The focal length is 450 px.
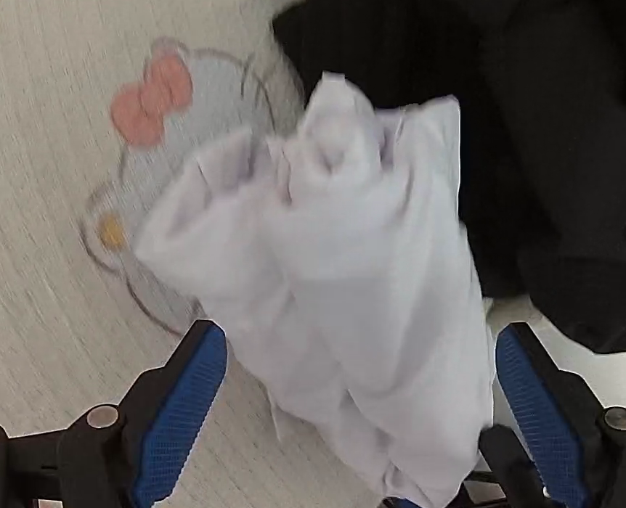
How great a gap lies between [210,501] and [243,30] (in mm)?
239

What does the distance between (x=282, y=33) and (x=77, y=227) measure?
0.502 feet

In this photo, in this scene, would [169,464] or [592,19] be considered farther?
[592,19]

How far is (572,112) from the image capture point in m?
0.157

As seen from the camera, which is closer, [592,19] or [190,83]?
[592,19]

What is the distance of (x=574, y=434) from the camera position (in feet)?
0.218

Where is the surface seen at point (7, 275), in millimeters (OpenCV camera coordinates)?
(-113, 11, 137)

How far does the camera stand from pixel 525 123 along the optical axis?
0.171 meters

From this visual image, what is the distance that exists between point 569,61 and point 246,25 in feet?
0.536

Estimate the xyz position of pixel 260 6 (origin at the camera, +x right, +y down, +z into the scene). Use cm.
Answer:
(-3.3, -13.8, 22.4)

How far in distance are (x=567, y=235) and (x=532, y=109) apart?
5.9 centimetres

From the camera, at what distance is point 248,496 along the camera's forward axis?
0.677 ft

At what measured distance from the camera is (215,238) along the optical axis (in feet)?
0.524

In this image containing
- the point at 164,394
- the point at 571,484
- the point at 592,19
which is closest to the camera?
the point at 571,484

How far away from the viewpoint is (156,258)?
164 mm

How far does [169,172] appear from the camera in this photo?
0.602 ft

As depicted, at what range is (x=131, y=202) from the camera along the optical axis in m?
0.172
